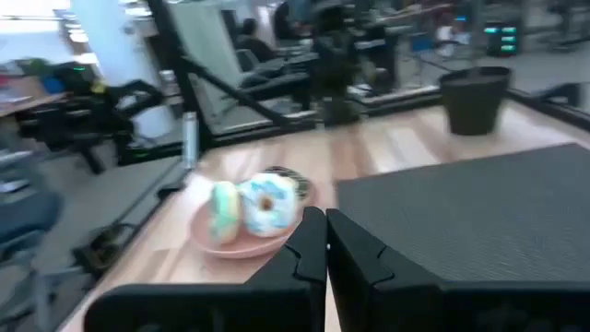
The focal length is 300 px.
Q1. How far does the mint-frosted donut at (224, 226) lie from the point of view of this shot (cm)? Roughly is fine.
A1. 37 cm

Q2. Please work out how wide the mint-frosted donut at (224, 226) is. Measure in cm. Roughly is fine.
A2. 3 cm

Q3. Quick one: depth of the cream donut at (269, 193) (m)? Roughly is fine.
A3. 0.38 m

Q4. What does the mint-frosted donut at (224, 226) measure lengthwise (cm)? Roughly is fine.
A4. 8 cm

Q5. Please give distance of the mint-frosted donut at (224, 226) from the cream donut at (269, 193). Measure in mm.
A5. 68 mm

